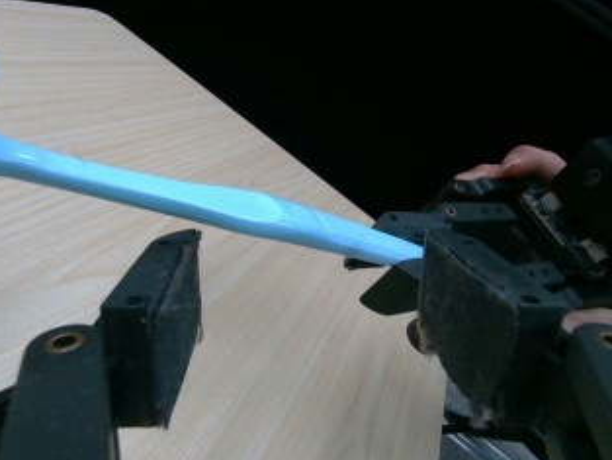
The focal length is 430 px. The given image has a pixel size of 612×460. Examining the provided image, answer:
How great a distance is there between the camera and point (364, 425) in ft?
0.931

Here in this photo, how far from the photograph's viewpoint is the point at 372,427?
11.27 inches

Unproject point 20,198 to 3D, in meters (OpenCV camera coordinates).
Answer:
(-0.184, -0.020, 0.260)

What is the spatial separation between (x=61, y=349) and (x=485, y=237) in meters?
0.189

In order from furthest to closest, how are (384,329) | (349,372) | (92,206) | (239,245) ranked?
(384,329) → (239,245) → (349,372) → (92,206)

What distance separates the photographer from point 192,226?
0.336m

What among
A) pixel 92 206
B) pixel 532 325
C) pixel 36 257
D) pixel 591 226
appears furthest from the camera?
pixel 92 206

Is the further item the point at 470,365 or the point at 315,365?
the point at 315,365

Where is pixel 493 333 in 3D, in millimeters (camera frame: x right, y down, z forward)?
(32, 18, 74)

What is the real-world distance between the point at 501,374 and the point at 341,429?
22.4 cm

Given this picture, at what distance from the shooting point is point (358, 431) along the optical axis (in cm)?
27.7

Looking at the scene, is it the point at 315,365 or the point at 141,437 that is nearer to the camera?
the point at 141,437

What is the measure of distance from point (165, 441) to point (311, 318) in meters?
0.154

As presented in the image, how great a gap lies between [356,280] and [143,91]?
31.0cm

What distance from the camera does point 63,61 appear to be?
413mm

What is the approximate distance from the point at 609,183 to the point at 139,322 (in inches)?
7.71

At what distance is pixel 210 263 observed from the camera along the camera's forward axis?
31.6cm

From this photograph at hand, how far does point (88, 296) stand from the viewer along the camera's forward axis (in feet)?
0.779

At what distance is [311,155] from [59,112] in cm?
72.8

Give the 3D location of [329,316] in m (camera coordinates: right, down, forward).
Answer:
(0.018, 0.070, 0.348)

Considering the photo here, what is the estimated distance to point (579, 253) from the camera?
0.629ft

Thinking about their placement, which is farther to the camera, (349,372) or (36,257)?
(349,372)

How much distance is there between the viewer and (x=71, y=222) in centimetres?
26.9
